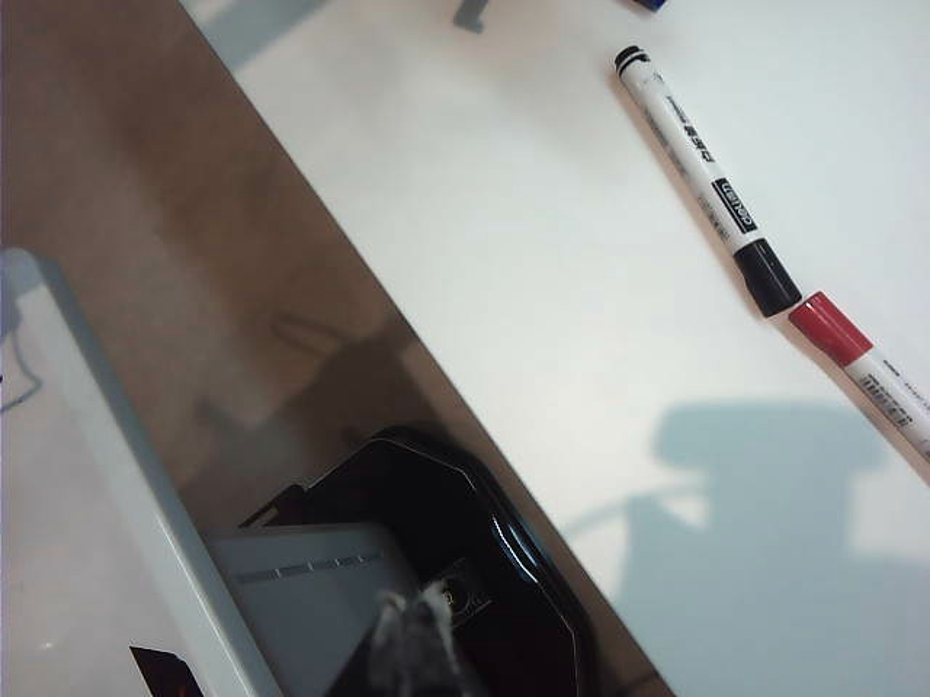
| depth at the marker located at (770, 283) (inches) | 11 |
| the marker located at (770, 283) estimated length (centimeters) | 14 |
